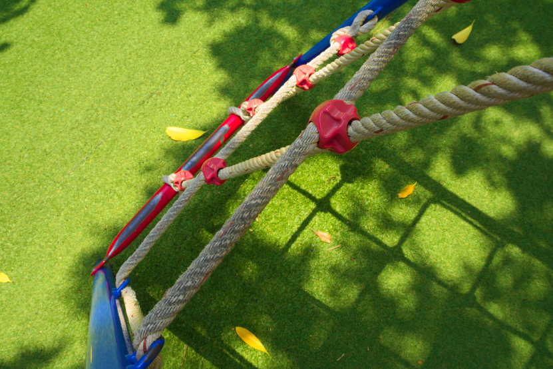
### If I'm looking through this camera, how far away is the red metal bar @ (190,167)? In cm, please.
That's 66.8 centimetres.

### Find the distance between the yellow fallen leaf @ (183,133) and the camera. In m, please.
0.816 metres.

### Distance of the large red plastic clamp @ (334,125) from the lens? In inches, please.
16.0 inches from the camera.

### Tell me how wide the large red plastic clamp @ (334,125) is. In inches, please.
2.4 inches or so.

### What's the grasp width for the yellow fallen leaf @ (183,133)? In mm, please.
About 29 millimetres.

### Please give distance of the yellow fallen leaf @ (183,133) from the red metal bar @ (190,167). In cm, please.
Estimated: 17.9 centimetres.

